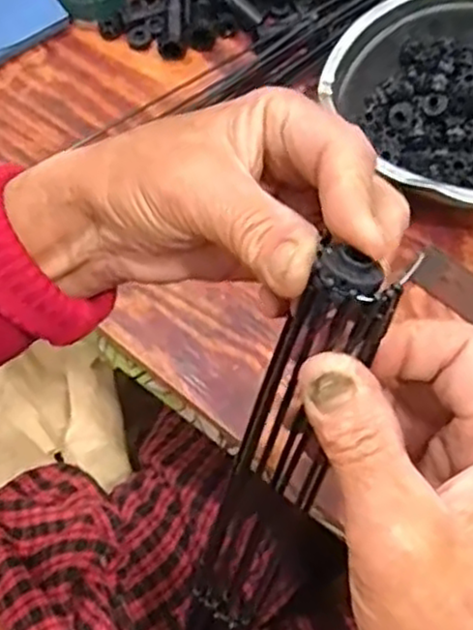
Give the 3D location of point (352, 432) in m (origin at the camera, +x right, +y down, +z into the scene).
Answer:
(0.034, 0.034, 0.212)

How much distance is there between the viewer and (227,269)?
28.5 cm

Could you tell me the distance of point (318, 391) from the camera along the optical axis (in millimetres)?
216

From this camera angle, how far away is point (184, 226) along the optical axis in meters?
0.239

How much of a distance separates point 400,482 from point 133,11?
1.790ft

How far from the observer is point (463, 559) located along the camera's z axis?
19.4cm

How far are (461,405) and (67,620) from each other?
38.3 centimetres

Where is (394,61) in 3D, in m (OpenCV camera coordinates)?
(0.126, -0.202, 0.572)

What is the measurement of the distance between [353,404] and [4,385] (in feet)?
2.410

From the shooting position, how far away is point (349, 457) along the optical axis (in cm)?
21.0

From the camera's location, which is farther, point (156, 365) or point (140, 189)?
point (156, 365)

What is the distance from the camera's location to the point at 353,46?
1.769ft

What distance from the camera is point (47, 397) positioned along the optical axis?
0.865 meters

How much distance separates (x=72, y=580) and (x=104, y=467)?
0.807 ft

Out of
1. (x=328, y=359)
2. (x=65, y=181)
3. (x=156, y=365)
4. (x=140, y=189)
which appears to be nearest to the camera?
(x=328, y=359)

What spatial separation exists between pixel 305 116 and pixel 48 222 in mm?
110

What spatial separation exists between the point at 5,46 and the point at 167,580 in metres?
0.453

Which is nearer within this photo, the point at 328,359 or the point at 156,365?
the point at 328,359

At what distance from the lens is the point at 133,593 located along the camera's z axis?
1.841 feet

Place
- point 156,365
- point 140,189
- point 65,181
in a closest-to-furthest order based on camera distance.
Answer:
point 140,189 < point 65,181 < point 156,365

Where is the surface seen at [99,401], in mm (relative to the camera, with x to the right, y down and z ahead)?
(-142, 89, 758)

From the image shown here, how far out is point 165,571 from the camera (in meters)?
0.581

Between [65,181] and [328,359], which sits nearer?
[328,359]
